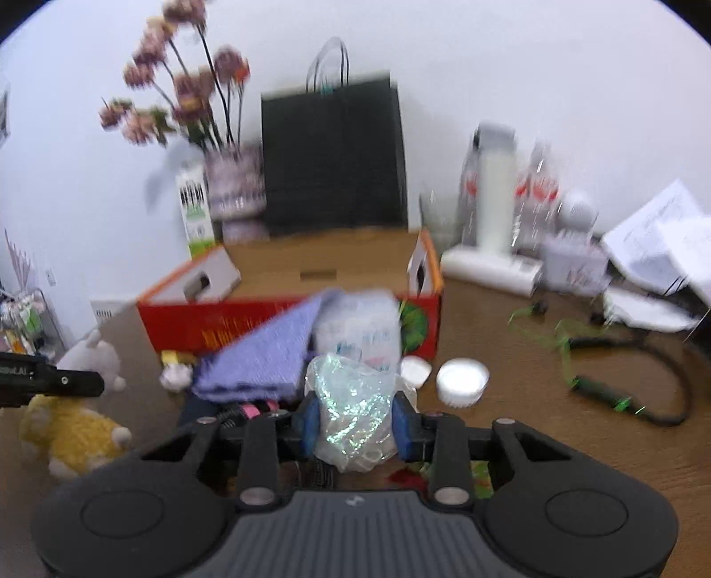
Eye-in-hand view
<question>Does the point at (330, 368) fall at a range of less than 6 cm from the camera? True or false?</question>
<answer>false</answer>
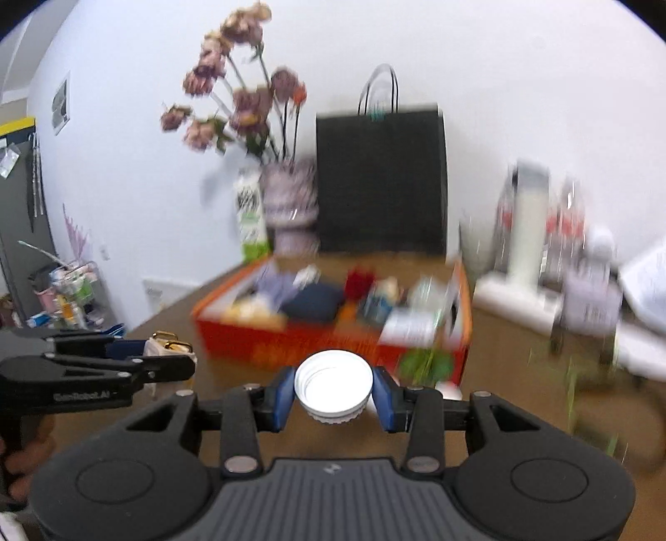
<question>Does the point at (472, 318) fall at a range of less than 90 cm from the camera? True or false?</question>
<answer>true</answer>
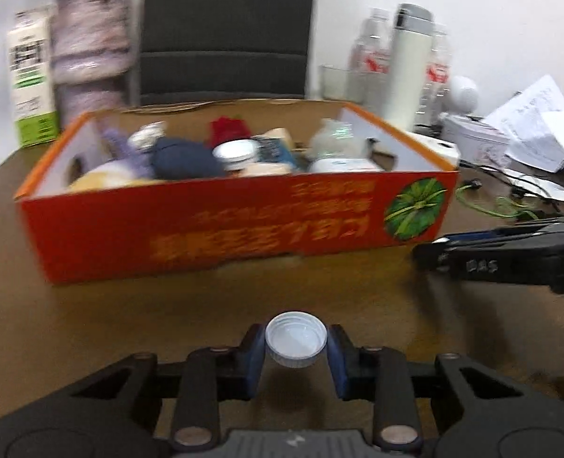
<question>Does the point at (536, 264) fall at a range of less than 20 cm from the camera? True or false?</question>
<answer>true</answer>
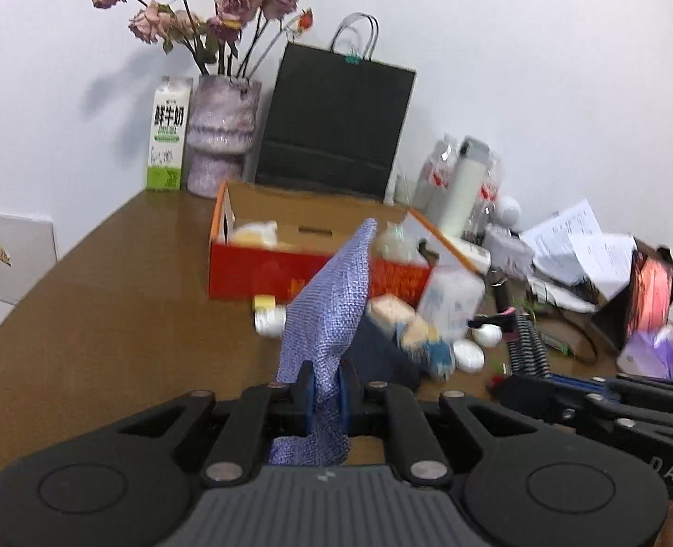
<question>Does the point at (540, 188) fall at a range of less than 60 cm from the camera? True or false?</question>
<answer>false</answer>
